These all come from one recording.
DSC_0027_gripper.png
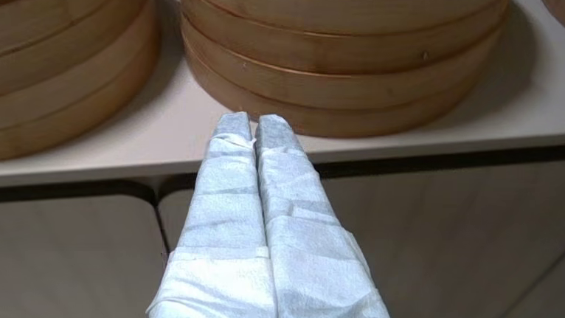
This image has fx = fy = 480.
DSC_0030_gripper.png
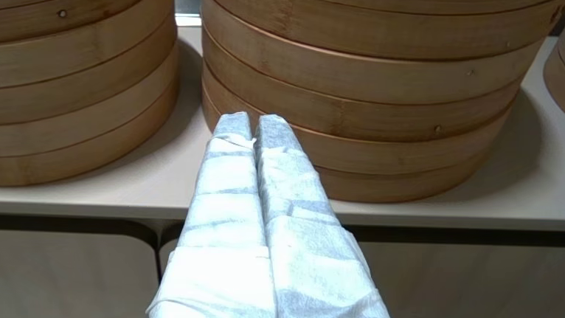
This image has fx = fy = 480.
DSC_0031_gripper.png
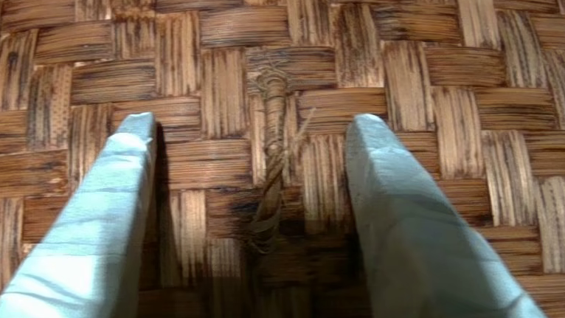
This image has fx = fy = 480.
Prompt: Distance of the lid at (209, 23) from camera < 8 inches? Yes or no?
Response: yes

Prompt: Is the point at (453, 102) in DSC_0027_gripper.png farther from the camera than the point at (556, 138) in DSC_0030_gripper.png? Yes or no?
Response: no

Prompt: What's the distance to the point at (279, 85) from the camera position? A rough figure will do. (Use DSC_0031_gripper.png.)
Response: 6 inches

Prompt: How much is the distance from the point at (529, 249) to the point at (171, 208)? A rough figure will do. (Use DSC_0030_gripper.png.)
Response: 11 inches

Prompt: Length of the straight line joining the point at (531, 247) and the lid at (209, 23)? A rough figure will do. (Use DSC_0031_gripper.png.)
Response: 4 inches

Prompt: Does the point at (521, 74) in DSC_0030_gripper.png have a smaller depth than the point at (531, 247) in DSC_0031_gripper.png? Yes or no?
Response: no

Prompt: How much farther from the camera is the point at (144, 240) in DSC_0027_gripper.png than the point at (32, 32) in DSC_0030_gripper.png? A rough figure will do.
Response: 6 inches

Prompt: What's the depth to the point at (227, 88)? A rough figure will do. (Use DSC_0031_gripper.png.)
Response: 6 inches

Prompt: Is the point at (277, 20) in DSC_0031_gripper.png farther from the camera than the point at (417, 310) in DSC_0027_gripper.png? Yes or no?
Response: no

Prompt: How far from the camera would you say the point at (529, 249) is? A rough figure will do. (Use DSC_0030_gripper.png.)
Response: 16 inches

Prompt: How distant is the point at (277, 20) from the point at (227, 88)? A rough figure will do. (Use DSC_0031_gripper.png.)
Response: 1 inch

